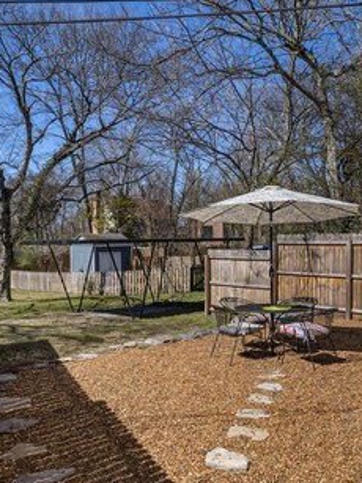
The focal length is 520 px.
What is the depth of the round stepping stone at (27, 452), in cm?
368.6
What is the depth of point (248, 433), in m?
3.992
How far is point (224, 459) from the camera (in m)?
3.447
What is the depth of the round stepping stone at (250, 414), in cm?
443.0
